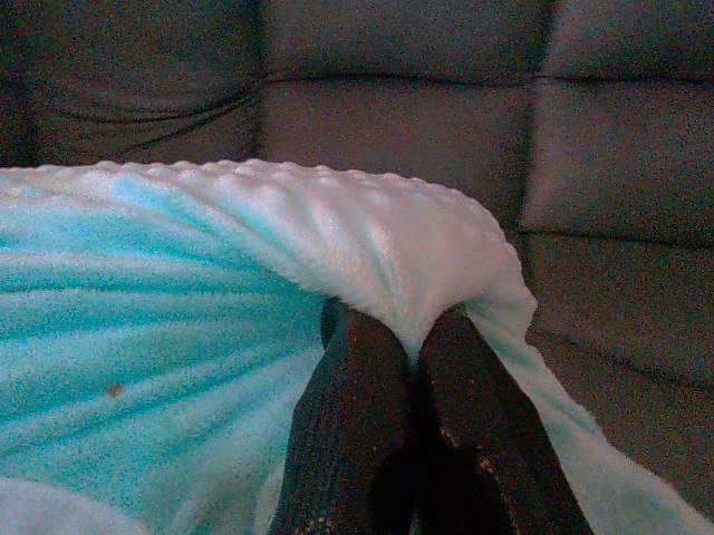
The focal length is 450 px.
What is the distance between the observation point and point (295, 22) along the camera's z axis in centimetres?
82.6

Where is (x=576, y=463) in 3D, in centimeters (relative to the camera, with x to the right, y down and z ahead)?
(4.5, 4.1, 9.3)

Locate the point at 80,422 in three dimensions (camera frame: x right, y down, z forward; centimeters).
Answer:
(-5.2, 3.0, 8.5)

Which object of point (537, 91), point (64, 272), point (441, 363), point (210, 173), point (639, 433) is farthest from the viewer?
point (537, 91)

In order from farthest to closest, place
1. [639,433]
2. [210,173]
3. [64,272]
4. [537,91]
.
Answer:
[537,91]
[639,433]
[210,173]
[64,272]

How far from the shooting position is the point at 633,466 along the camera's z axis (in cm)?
9.5

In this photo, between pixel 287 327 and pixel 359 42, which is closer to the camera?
pixel 287 327

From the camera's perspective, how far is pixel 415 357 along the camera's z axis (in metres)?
0.075

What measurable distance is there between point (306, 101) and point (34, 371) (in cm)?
86.7

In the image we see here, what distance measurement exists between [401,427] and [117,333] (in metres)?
0.064

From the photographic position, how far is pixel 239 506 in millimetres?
84

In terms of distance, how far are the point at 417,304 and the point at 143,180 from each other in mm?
74

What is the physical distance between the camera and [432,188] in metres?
0.137

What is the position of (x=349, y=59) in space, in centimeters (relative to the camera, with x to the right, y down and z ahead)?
(-1.6, -37.7, 83.9)

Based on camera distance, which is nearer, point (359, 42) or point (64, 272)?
point (64, 272)

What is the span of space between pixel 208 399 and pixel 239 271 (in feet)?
0.091

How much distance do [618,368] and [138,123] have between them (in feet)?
3.028

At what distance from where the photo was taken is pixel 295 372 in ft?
0.339

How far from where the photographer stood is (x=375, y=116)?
0.856m

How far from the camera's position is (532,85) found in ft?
2.666

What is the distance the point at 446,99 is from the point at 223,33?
0.434 meters

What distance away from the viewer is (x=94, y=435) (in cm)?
8.5
